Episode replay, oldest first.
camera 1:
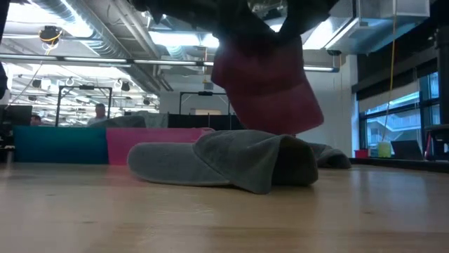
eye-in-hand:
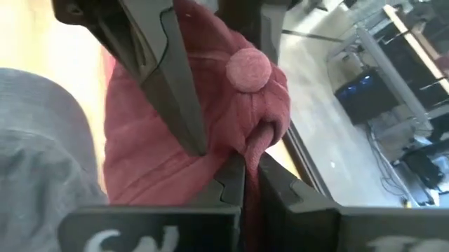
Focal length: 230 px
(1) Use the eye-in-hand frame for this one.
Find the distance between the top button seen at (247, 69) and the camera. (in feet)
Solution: Approx. 0.3 feet
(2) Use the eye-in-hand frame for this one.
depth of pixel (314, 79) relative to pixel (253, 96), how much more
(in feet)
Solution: Approx. 7.9 feet
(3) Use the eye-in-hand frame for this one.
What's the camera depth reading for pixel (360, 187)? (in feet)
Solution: Approx. 6.8 feet
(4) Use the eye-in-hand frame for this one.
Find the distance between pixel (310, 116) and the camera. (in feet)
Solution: Approx. 7.0 feet
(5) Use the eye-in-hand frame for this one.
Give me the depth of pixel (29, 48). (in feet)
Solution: Approx. 1.0 feet
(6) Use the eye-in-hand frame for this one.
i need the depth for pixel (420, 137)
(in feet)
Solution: Approx. 9.2 feet
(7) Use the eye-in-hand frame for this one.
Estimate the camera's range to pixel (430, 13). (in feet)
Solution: Approx. 7.6 feet
